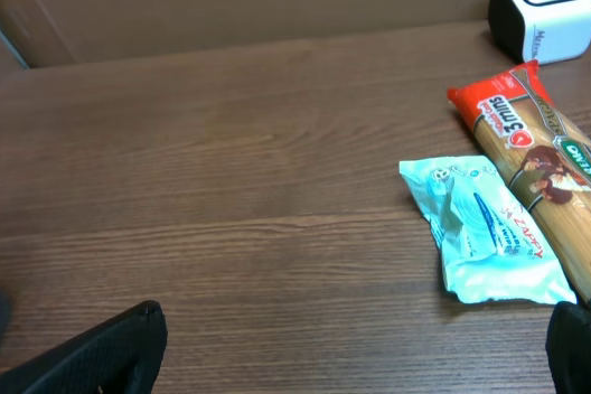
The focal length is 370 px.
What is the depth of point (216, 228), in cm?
31.0
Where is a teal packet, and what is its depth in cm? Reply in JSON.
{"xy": [500, 263], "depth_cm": 23.4}
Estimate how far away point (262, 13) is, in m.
0.58
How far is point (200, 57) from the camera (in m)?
0.57
